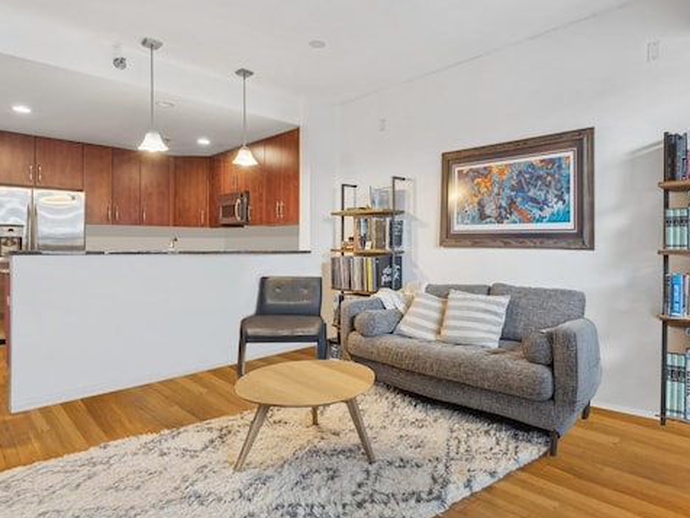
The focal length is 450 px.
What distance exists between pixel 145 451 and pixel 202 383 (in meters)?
1.19

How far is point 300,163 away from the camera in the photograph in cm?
474

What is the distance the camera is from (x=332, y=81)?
13.8 feet

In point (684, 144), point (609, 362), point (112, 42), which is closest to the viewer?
point (684, 144)

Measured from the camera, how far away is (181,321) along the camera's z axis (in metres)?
3.84

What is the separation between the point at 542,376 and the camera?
218 centimetres

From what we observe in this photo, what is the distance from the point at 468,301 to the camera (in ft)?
9.75

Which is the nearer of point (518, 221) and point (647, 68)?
point (647, 68)

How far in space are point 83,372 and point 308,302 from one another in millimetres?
1664

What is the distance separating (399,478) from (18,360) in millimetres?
2561

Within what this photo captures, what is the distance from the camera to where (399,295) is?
3.47 m

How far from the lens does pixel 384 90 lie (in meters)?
4.30

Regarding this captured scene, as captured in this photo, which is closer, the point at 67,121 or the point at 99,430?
the point at 99,430

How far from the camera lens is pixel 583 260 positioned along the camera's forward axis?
2909mm

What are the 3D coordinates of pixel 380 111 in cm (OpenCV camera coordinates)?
(36, -143, 434)

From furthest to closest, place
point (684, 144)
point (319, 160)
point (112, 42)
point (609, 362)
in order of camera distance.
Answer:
point (319, 160) > point (112, 42) > point (609, 362) > point (684, 144)

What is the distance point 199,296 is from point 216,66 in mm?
1940

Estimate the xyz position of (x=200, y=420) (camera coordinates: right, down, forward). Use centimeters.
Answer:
(-85, 96, 283)

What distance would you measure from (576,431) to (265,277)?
2775 millimetres

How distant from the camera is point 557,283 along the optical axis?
305cm

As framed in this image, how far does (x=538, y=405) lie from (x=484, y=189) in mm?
1785

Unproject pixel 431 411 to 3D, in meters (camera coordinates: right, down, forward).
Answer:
(0.54, 0.93, 2.75)
